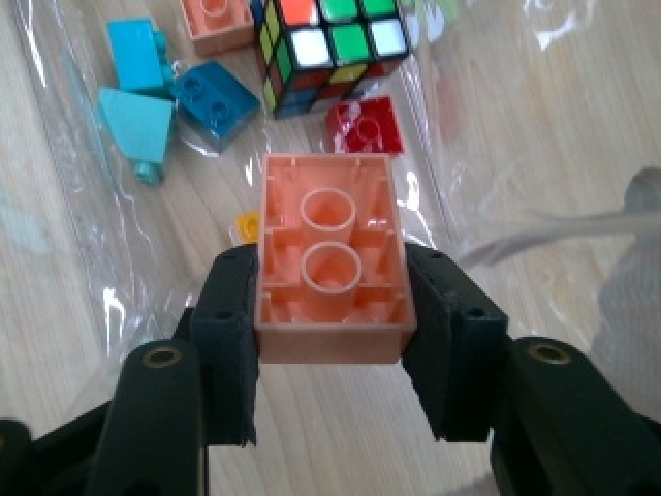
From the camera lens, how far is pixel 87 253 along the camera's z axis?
0.682ft

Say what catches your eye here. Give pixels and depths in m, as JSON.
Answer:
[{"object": "salmon-orange brick", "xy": [329, 257], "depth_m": 0.091}, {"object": "red brick", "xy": [364, 125], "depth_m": 0.236}, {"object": "cube", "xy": [329, 42], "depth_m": 0.191}]

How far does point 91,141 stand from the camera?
21.1cm

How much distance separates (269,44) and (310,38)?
0.089 ft

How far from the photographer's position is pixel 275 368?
0.760 ft

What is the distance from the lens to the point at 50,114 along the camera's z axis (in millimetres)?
206

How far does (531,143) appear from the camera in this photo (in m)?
0.290

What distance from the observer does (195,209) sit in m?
0.225

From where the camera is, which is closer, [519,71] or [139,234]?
[139,234]

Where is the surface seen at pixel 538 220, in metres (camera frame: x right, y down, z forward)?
(0.126, -0.017, 0.287)

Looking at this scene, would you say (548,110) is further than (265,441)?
Yes

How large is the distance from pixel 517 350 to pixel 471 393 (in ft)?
0.036

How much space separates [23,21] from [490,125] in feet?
0.853

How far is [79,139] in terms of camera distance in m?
0.210

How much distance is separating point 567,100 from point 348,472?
10.35 inches

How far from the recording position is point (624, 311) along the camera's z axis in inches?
11.88

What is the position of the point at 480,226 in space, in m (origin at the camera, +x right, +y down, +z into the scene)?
(0.088, -0.013, 0.274)

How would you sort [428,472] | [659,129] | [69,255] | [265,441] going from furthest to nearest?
1. [659,129]
2. [428,472]
3. [265,441]
4. [69,255]
